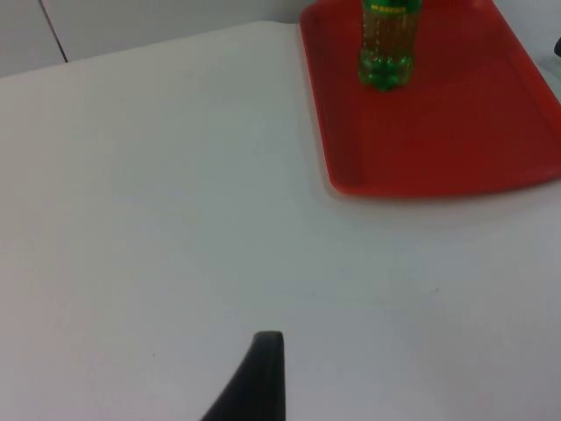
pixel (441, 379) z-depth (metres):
0.406
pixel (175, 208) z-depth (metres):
0.531
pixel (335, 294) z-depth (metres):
0.458
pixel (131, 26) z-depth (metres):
0.696
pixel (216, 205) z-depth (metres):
0.530
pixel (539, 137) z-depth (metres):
0.560
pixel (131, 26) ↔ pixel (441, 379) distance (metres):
0.564
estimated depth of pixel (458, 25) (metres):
0.702
